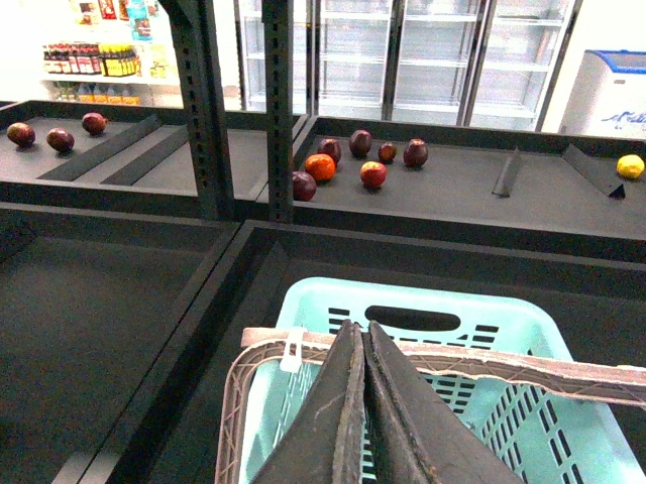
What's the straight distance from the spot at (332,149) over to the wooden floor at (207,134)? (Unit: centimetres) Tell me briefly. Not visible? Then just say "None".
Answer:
None
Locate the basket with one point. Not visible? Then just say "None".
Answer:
(454,312)
